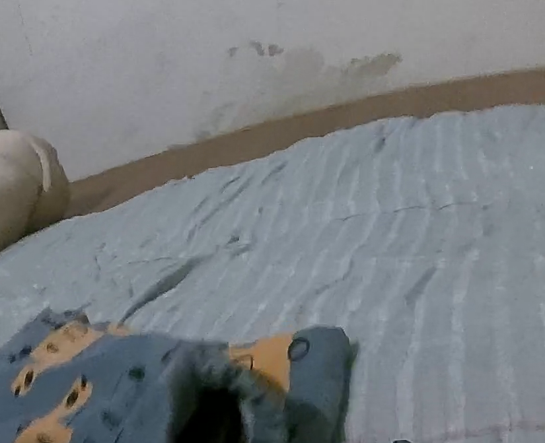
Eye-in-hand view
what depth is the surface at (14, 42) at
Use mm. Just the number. 1704
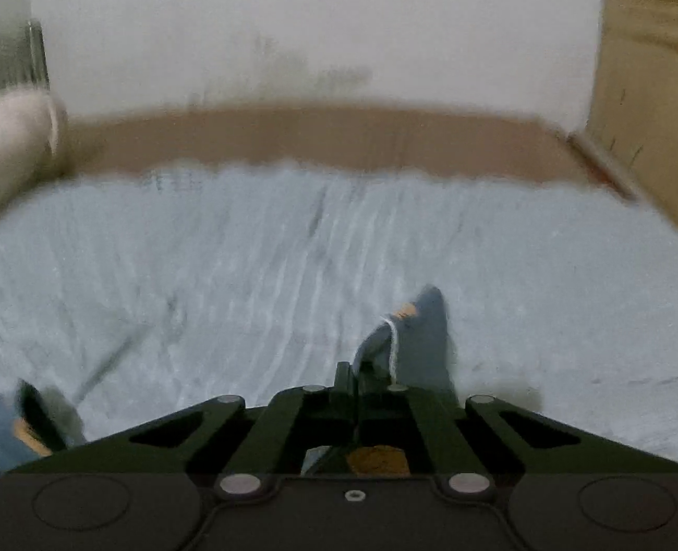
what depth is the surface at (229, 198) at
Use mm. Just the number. 491
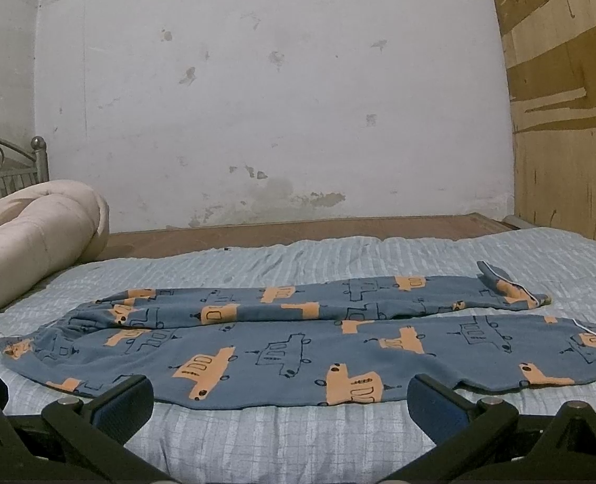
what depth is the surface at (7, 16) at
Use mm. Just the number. 1430
